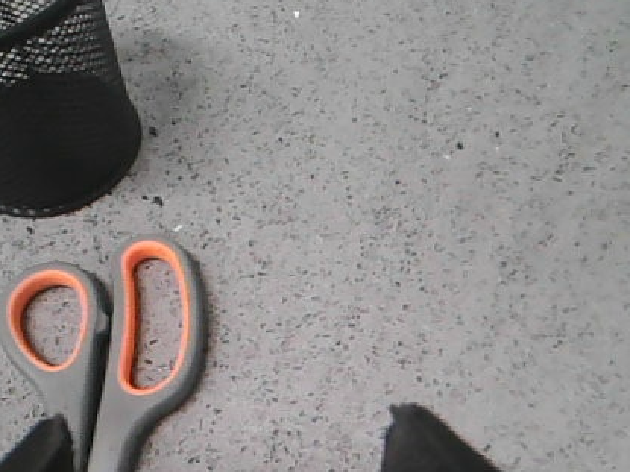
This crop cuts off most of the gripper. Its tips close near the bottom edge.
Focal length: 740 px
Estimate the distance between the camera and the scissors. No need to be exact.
About 26 centimeters.

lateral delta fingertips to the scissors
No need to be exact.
Left: 4 centimeters.

